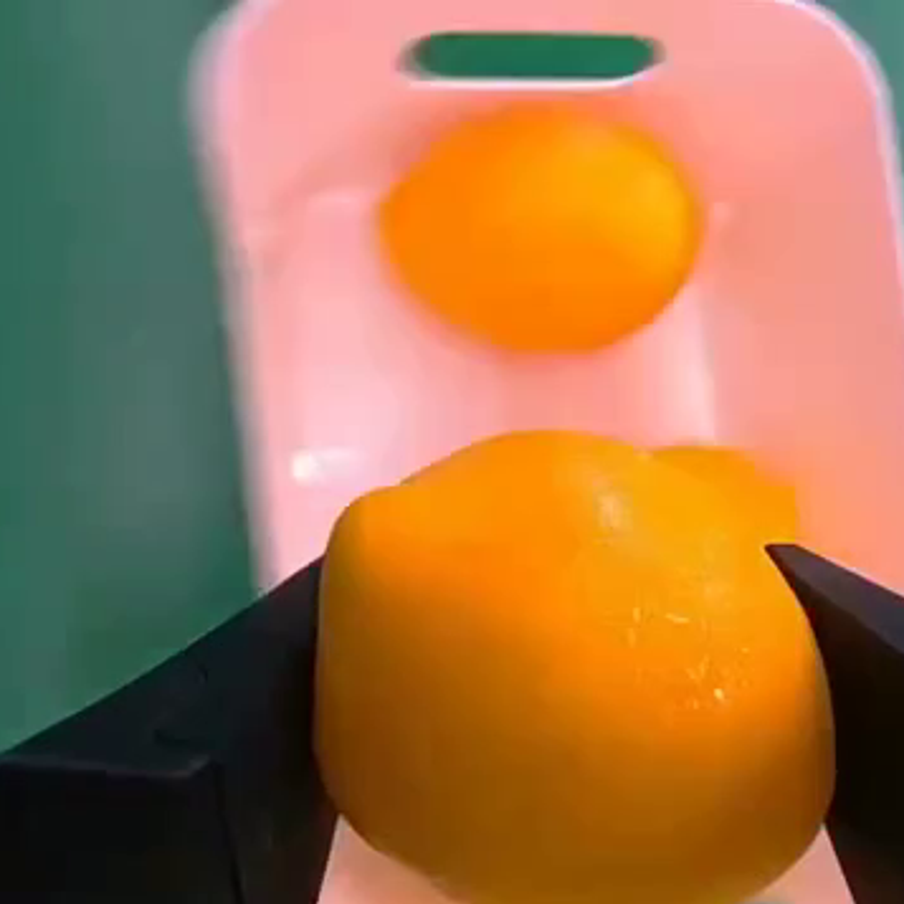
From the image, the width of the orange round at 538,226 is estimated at 6.9 centimetres.
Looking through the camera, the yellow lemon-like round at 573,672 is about 7.3 centimetres away.
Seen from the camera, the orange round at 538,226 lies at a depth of 18.8 centimetres.
